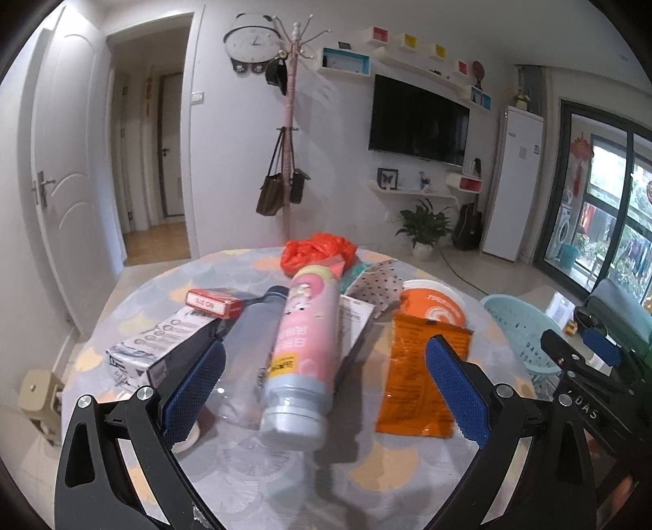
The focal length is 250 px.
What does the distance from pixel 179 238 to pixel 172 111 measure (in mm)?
1698

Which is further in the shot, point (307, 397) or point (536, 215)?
point (536, 215)

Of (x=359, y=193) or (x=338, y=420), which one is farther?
(x=359, y=193)

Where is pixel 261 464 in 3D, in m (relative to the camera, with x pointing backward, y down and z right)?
(-0.152, 0.156, -0.051)

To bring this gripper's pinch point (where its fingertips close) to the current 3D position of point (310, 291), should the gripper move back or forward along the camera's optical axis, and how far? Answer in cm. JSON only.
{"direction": "forward", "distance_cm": 8.6}

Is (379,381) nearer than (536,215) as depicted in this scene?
Yes

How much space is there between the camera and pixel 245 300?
0.268m

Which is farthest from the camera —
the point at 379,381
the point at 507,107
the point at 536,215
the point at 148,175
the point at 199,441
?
the point at 148,175

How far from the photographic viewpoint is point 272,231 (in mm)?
1864

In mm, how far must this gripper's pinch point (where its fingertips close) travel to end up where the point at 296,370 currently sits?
38

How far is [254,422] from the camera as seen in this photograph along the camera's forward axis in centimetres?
16.9

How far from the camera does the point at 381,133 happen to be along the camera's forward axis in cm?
169.6

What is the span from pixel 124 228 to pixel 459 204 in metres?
3.966

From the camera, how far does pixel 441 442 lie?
6.70 inches

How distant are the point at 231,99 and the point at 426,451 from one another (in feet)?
6.129

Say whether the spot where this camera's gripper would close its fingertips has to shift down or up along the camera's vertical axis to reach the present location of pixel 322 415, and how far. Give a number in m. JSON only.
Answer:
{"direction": "down", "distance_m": 0.054}

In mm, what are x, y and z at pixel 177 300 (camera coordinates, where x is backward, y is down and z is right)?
(-317, 44, -215)

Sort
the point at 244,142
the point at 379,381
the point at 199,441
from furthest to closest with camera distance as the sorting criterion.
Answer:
the point at 244,142 > the point at 379,381 > the point at 199,441

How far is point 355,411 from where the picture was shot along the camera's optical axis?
8.03 inches

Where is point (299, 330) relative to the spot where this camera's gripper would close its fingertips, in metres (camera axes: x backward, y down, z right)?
(-0.049, 0.009, -0.019)

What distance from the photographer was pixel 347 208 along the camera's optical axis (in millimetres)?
1998

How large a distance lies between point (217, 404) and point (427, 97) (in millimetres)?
2334

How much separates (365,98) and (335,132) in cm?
37.5

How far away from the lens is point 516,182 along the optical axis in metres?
1.965

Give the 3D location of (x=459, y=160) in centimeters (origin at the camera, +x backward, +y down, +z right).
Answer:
(-202.7, -106.3, 130.3)

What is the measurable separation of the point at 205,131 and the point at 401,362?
177.3 centimetres

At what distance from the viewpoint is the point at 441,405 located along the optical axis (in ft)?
0.609
